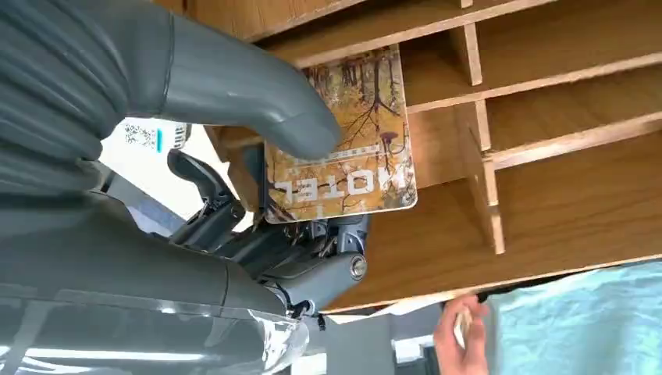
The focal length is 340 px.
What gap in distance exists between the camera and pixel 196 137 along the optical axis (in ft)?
0.845

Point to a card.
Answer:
[344,140]

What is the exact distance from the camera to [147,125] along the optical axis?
0.222 meters
